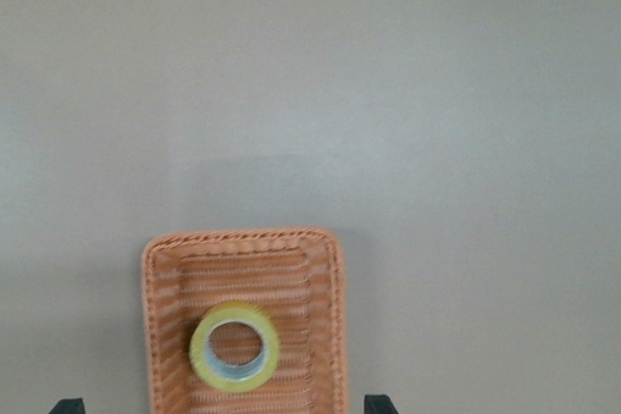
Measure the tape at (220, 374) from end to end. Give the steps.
Actual size ≈ 11.4 cm
Edge pixels: (234, 301), (234, 391)
Apparent size = 391 − 301 = 90 px
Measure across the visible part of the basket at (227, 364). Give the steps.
Actual size ≈ 24.3 cm
Edge pixels: (148, 368), (346, 359)
Apparent size = √((346 − 148)² + (368 − 359)²) = 198 px
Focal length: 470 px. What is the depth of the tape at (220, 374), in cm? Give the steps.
Depth = focal length × actual size / apparent size = 470 × 11.4 / 90 = 59.5 cm
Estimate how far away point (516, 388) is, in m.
0.64
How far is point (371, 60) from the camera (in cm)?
60.4
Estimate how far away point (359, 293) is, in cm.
63.0
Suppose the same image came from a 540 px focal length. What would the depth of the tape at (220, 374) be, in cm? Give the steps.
Depth = focal length × actual size / apparent size = 540 × 11.4 / 90 = 68.4 cm
